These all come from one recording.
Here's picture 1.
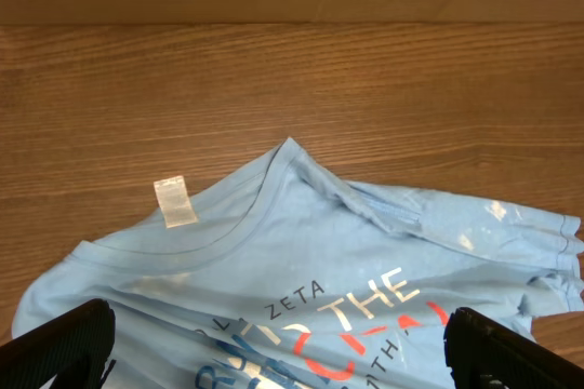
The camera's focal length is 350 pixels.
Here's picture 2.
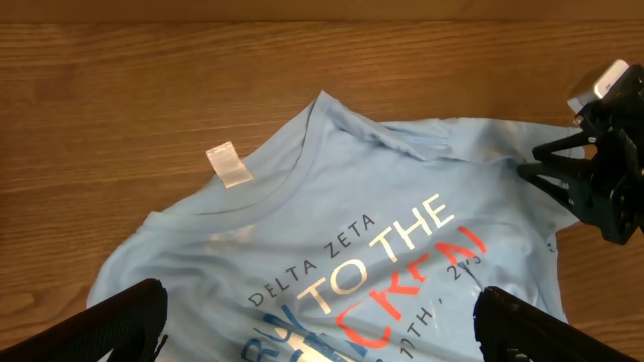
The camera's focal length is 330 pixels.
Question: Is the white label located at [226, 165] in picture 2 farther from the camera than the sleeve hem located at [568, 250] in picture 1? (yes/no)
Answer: No.

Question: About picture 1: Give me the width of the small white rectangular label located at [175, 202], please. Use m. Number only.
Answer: 0.026

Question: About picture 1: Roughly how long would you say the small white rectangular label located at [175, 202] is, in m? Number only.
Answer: 0.045

